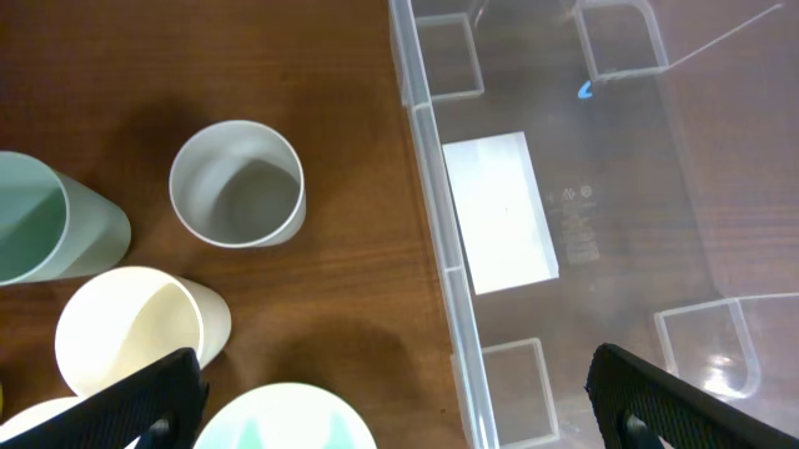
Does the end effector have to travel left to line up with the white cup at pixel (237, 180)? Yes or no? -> yes
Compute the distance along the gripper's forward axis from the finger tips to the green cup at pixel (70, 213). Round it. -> 0.14 m
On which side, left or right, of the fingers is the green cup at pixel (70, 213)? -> left
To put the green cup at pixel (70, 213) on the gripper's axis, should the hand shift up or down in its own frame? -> down
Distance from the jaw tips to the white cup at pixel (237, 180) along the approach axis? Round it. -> 0.22 m
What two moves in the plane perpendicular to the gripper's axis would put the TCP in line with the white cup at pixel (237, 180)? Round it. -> left: 0.12 m; down: 0.03 m
